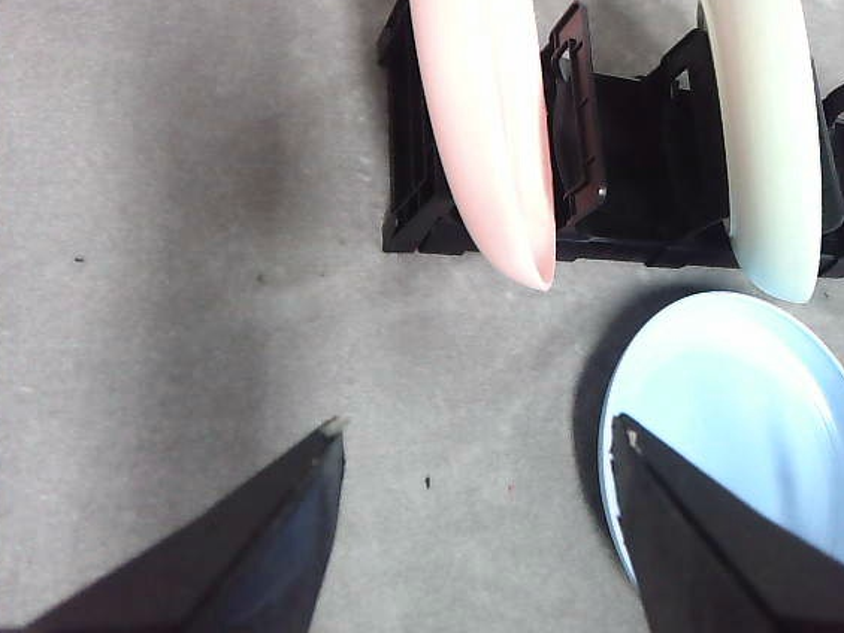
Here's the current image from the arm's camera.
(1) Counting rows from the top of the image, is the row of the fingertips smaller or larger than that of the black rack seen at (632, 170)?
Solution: The row number is larger for the fingertips.
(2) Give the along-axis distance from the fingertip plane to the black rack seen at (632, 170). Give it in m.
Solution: 0.306 m from the fingertips.
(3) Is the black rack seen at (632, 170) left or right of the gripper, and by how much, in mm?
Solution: Approximately 93 mm to the right.
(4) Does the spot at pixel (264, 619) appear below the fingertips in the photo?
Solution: Yes.
